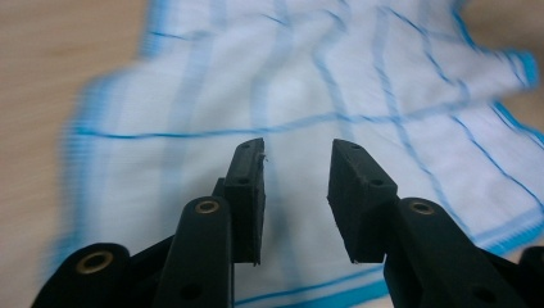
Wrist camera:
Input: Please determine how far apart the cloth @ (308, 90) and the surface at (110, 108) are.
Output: 4.5 in
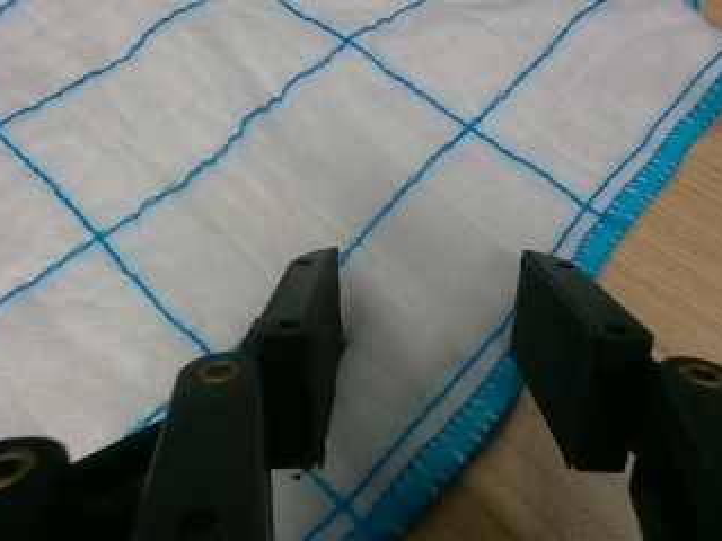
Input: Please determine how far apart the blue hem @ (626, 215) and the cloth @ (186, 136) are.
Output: 4.8 in
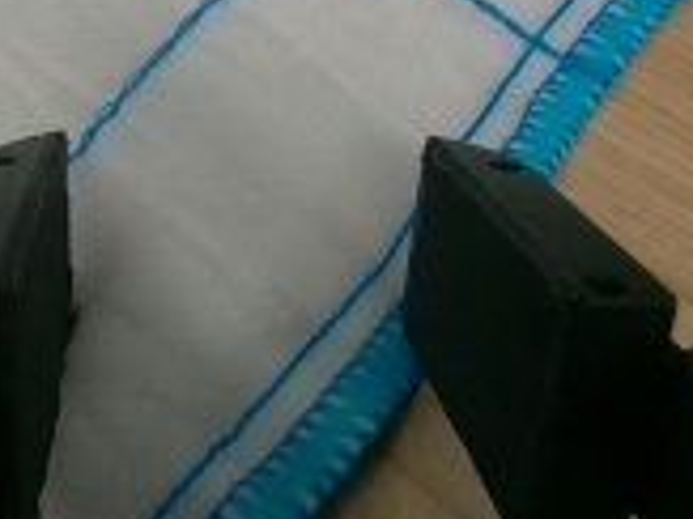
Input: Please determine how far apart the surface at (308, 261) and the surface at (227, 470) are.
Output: 1.1 in
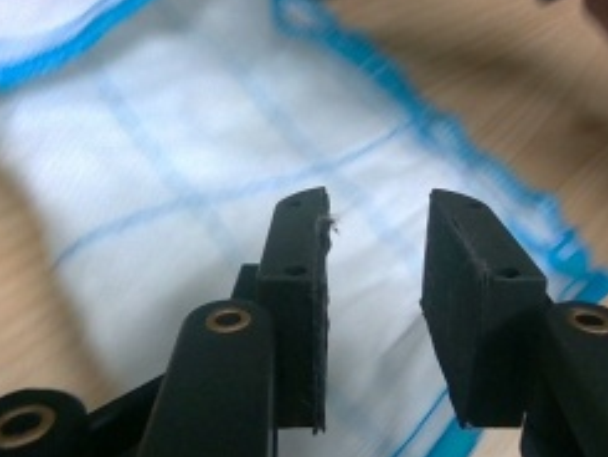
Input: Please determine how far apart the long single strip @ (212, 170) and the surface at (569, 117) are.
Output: 6.1 in
